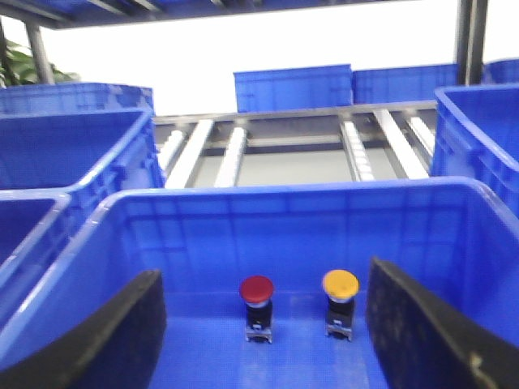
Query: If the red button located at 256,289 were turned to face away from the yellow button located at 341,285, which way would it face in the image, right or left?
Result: Left.
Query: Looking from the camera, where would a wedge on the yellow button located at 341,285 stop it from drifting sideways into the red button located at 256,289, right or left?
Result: Left.
